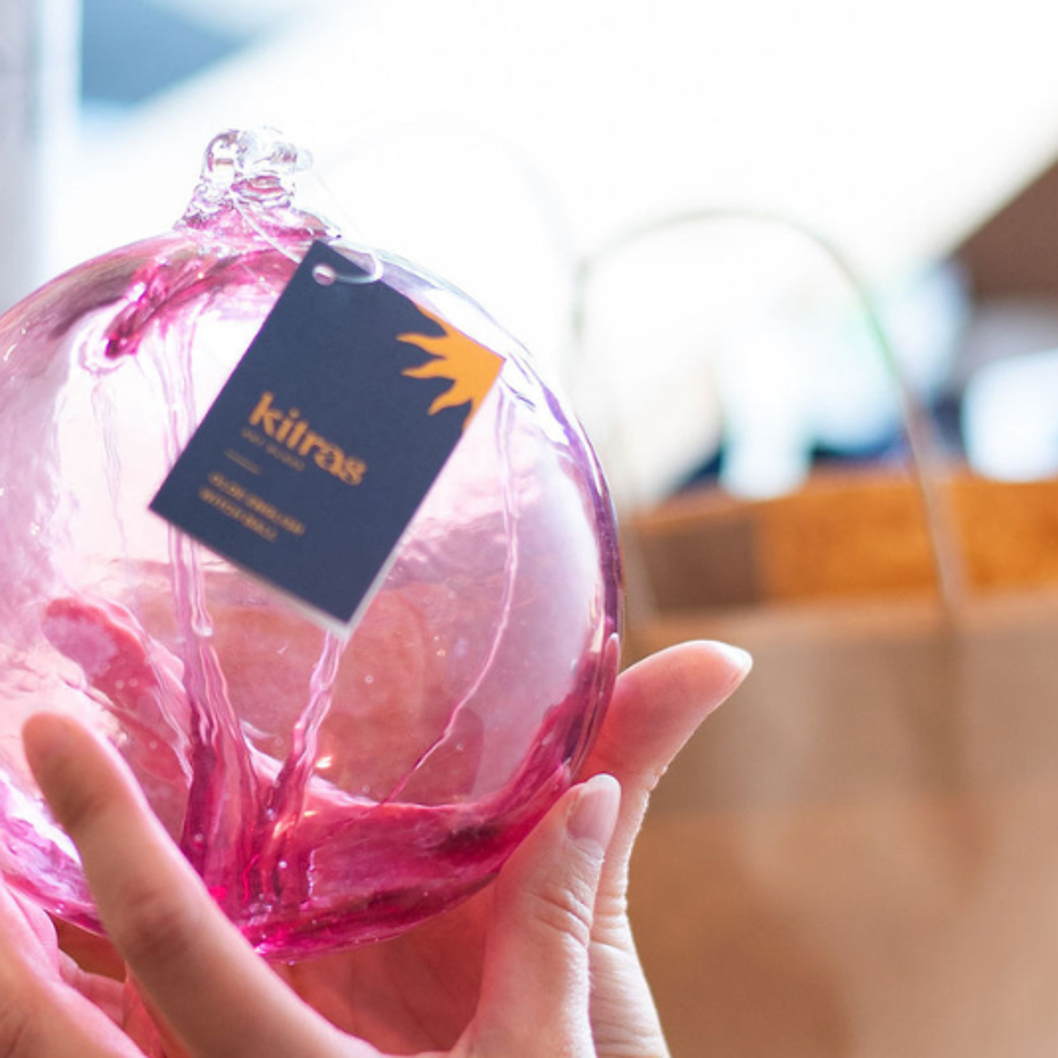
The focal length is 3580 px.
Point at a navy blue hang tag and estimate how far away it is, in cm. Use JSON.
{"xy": [329, 436], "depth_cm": 70.1}
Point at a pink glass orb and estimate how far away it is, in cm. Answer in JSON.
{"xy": [220, 645], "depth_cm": 72.4}
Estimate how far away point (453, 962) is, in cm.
82.6
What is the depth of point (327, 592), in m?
0.690
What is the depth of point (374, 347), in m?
0.713
